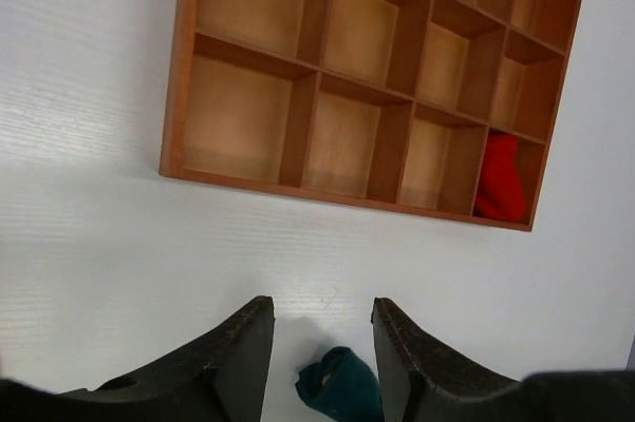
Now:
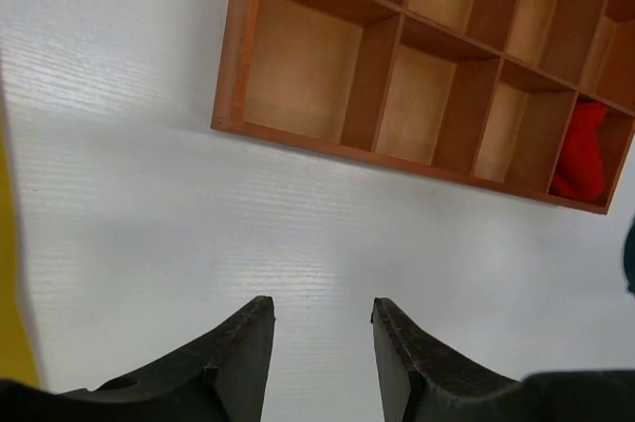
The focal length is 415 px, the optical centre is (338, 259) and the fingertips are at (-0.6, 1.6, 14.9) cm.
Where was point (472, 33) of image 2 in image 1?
[391, 81]
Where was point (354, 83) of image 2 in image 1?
[287, 130]
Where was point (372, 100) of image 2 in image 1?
[300, 145]
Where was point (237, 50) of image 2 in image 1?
[173, 109]
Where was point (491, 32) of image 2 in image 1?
[405, 81]
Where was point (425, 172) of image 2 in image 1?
[358, 203]
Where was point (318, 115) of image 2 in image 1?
[256, 159]
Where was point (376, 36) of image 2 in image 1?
[303, 89]
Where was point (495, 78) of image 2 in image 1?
[409, 119]
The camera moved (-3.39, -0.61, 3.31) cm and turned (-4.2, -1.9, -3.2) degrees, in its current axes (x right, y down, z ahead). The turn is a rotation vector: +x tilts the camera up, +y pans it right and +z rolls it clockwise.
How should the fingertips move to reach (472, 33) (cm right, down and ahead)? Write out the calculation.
Match in image 1: (391, 81)
Lens distortion: small
Without the rotation = (391, 81) rotated by (4.2, 1.9, 3.2) degrees = (418, 47)
Disparity in x = 418 - 472 = -54 px
Pixels from centre = 418 - 338 = 80 px
Depth = (focal length * move right - pixels from centre * move ahead) / disparity = (415 * (-3.39) - 80 * 3.31) / (-54) = (-1406.85 - 264.8) / (-54) = -1671.65 / (-54) = 31.0 cm
Right of the camera ≈ 10.2 cm
Down from the camera ≈ -17.1 cm
From the fingertips = (right, down, depth) - fingertips = (10.2, -17.1, 31.0) - (-0.6, 1.6, 14.9) = (10.8, -18.7, 16.1) cm
Would the fingertips close on that exact spot? no
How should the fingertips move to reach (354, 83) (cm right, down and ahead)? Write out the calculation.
Match in image 1: (287, 130)
Lens distortion: small
Without the rotation = (287, 130) rotated by (4.2, 1.9, 3.2) degrees = (308, 94)
Disparity in x = 308 - 354 = -46 px
Pixels from centre = 308 - 338 = -30 px
Depth = (focal length * move right - pixels from centre * move ahead) / disparity = (415 * (-3.39) - (-30) * 3.31) / (-46) = (-1406.85 - (-99.3)) / (-46) = -1307.55 / (-46) = 28.4 cm
Right of the camera = (x - centre x) * depth / focal length = (354 - 338) * 28.4 / 415 = 1.1 cm
Down from the camera = (y - centre y) * depth / focal length = (83 - 259) * 28.4 / 415 = -12.0 cm
From the fingertips = (right, down, depth) - fingertips = (1.1, -12.0, 28.4) - (-0.6, 1.6, 14.9) = (1.7, -13.6, 13.5) cm
Would the fingertips close on that exact spot? no
